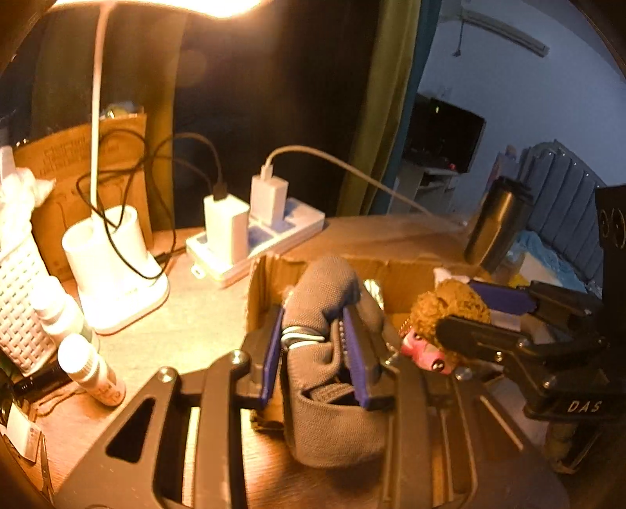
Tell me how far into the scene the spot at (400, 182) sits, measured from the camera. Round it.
110 centimeters.
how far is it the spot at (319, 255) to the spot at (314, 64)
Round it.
66 centimeters.
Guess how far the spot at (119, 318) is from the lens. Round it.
16 centimeters.
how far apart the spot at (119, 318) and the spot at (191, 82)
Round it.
54 centimeters.
